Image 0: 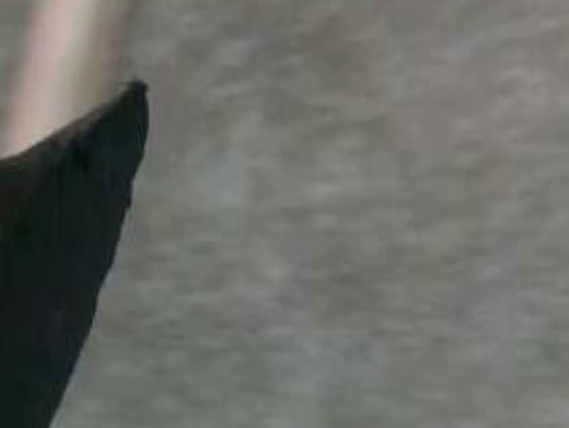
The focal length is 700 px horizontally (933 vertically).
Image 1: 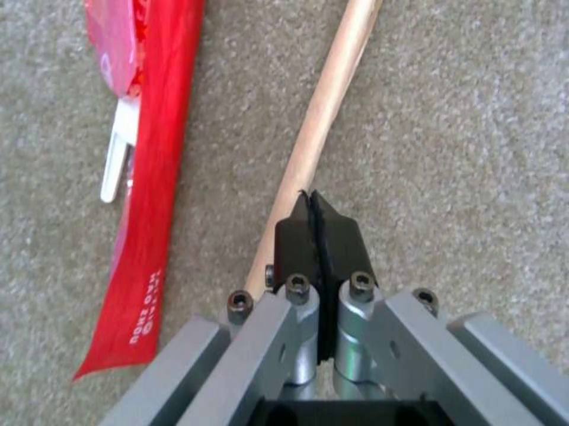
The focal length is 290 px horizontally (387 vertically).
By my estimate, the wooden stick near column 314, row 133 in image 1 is 155 millimeters from the camera.
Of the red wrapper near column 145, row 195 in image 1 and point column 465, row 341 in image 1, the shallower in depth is point column 465, row 341 in image 1.
